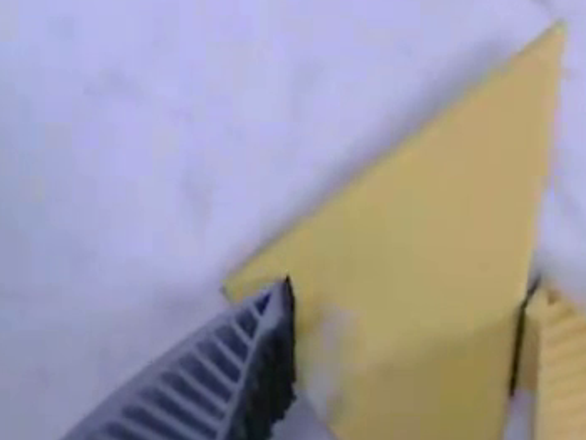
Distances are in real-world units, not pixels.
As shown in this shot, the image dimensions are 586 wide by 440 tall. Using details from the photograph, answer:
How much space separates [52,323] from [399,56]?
77mm

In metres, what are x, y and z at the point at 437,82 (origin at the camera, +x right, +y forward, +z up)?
(0.022, 0.115, 0.021)

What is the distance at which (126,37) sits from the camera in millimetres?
122

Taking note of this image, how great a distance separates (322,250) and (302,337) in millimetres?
15

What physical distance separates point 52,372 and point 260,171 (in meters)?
0.054

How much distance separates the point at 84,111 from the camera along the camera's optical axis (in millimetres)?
127

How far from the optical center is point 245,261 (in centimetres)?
12.8

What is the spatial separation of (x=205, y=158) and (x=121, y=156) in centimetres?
1.4

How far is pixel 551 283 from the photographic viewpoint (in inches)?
4.64

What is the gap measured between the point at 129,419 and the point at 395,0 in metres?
0.070

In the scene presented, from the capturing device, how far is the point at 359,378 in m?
0.124

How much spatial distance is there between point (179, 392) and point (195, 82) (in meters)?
0.049

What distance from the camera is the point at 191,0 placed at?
0.119 metres

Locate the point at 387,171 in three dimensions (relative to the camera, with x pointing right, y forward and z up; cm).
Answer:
(1.5, 11.5, 0.7)

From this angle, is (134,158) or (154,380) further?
(134,158)

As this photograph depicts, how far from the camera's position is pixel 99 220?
131 mm

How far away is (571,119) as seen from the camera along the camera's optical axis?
0.368 ft

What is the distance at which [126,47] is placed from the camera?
12.3 cm

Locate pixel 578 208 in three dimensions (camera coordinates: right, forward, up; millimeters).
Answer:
(44, 115, 2)
